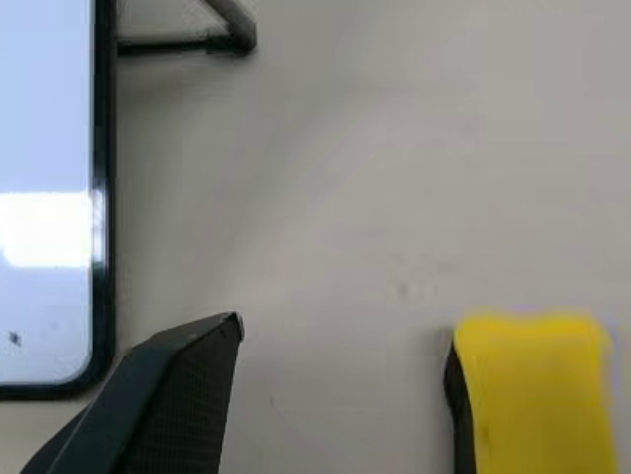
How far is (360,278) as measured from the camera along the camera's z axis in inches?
7.08

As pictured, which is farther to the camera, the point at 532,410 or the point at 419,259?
the point at 419,259

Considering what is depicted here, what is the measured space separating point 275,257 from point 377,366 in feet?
0.142

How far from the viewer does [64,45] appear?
178mm

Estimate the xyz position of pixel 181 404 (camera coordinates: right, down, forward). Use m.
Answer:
(-0.016, 0.020, 0.076)

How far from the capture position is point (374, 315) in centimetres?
17.4

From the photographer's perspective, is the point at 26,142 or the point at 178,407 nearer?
the point at 178,407

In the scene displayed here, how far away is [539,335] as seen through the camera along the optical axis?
14.8cm

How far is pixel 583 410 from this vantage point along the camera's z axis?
0.136 m

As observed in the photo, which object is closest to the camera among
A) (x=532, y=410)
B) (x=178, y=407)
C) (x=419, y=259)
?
(x=178, y=407)

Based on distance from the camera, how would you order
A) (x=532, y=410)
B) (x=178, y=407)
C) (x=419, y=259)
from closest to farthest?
(x=178, y=407) → (x=532, y=410) → (x=419, y=259)

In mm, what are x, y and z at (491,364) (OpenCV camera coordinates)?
(41, 30, 143)

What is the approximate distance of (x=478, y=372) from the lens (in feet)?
0.466

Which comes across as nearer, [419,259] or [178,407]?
[178,407]

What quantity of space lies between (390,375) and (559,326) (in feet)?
0.150

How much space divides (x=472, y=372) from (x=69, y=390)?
0.098 m

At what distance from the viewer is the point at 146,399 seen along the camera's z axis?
2.75 inches

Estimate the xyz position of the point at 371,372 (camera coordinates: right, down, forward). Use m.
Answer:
(0.015, 0.036, 0.164)

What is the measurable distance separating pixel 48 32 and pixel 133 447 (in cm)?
14.7

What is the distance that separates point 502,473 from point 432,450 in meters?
0.026

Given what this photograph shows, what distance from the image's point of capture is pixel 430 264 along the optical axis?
18.3cm

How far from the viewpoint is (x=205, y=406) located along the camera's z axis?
0.086 metres
